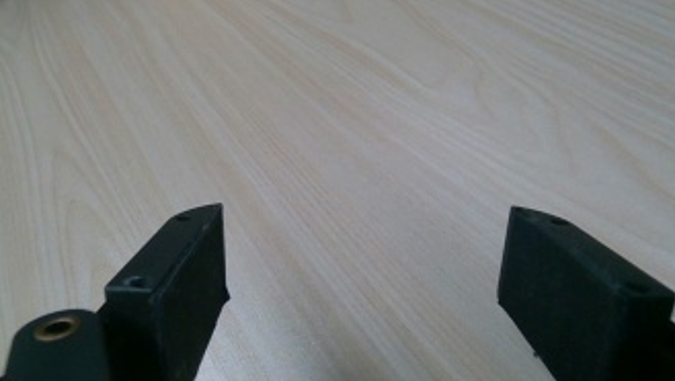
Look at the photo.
What's the camera's distance to the point at (509, 74)? Report lengths in cm. Roughly is fine. Tell me briefly.
Answer:
20 cm.
Of the point at (56, 287) and the point at (195, 99), which lies nearer to the camera? Answer in a sentence.
Answer:
The point at (56, 287) is in front.
Guess how far the point at (378, 15) is from the lens. Report lengths in cm. Roughly is fine. Tell me briefly.
Answer:
Around 24 cm.
So how far away from us is the point at (263, 201) in this picture? Report lengths in cm. Roughly is fine. Tell me briefly.
Answer:
Roughly 18 cm from the viewpoint.
I'm checking: the point at (637, 214) further than 11 cm from the camera?
Answer:
Yes.
